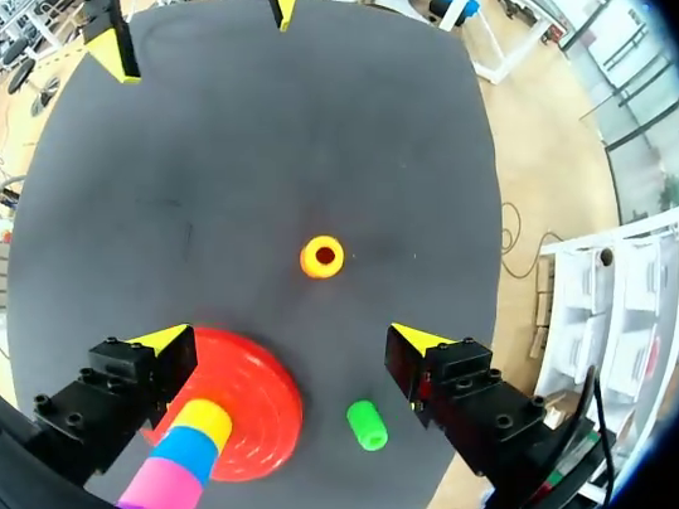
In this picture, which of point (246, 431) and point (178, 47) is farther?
point (178, 47)

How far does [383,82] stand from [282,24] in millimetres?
194

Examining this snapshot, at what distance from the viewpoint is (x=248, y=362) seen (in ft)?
0.65

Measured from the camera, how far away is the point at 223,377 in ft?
0.62

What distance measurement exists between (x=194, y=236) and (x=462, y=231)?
0.27 metres

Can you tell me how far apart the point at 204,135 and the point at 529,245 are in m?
1.47

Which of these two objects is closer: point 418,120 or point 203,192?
point 203,192

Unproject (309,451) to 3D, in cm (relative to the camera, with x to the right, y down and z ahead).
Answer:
(-2.2, 20.3, 21.8)

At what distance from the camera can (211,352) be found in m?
0.19

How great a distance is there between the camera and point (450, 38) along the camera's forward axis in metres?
0.29

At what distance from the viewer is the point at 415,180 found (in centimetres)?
25.4

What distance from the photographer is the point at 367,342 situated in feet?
0.77

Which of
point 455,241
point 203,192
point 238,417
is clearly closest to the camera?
point 238,417

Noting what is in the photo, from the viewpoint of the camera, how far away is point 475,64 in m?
1.10

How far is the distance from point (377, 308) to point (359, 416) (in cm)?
10.3

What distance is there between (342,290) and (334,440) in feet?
0.52

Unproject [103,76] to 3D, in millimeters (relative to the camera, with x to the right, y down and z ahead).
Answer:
(-334, -261, 203)

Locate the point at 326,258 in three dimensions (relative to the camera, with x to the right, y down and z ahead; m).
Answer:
(-0.009, 0.003, 0.192)

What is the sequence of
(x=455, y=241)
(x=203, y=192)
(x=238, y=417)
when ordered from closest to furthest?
(x=238, y=417) < (x=203, y=192) < (x=455, y=241)

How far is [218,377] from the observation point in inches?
7.45

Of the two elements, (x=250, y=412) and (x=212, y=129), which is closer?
(x=250, y=412)

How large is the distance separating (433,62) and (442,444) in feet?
1.57

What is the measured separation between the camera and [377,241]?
243 mm
